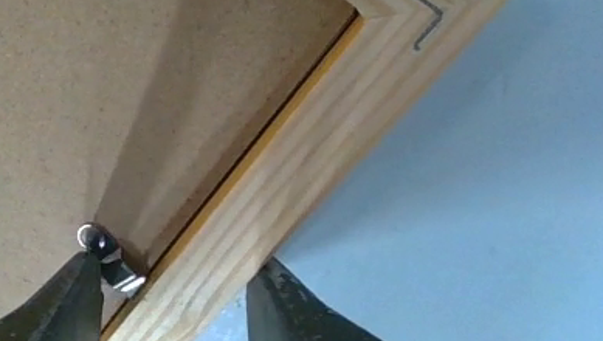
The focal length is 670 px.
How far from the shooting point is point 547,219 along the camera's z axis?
0.470 feet

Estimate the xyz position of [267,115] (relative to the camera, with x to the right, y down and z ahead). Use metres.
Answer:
(-0.007, -0.010, 0.129)

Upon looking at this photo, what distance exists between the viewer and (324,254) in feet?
0.50

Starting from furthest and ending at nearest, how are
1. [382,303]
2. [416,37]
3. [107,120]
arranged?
[382,303] > [107,120] > [416,37]

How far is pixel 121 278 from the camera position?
0.485 ft

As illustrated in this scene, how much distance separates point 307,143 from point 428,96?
2.6 centimetres

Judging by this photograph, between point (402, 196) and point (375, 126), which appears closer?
point (375, 126)

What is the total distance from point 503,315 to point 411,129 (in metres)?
0.05

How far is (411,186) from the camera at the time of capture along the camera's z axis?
5.58 inches

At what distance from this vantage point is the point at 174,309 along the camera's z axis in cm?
14.6

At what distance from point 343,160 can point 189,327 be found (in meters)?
0.06

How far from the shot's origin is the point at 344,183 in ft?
0.47

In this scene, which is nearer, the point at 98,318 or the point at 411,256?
the point at 98,318

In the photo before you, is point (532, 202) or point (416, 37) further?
point (532, 202)

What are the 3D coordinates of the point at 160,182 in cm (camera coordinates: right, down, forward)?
(-3.0, 0.3, 14.0)

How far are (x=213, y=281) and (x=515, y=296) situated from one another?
0.213 ft

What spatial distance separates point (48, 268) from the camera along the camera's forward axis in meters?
0.15

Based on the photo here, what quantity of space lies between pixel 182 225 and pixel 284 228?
0.97 inches

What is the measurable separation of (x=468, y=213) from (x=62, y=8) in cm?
9.0

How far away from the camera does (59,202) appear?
0.14m

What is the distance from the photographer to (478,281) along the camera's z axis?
15.2cm

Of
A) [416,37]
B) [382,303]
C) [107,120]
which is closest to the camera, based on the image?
[416,37]

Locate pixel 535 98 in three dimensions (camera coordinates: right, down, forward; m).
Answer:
(0.041, -0.013, 0.131)
